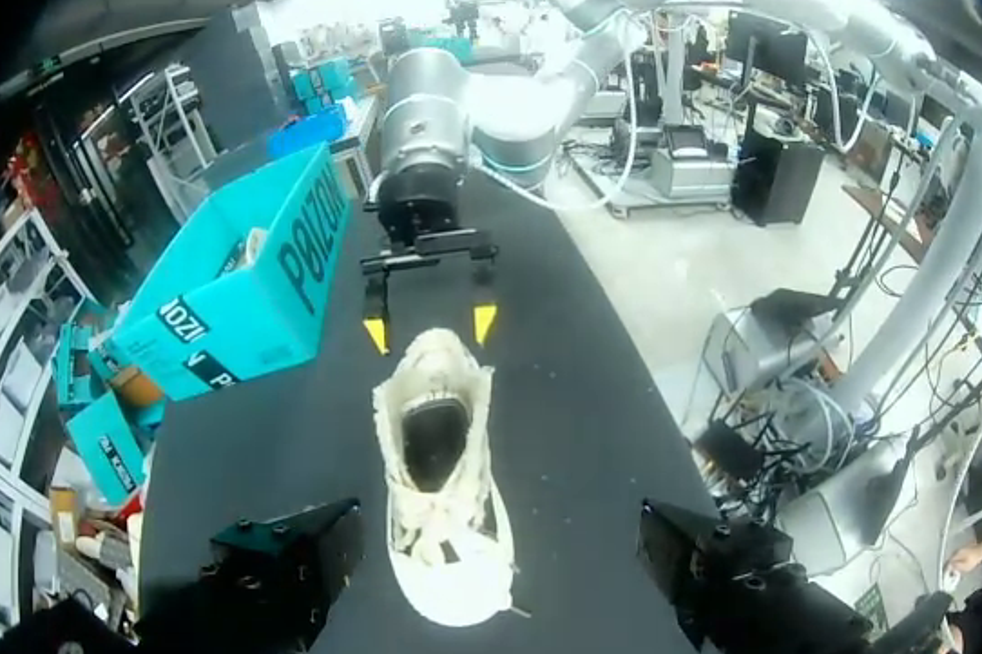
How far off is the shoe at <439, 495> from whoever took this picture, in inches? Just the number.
9.3

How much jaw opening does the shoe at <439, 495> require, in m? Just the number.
0.072

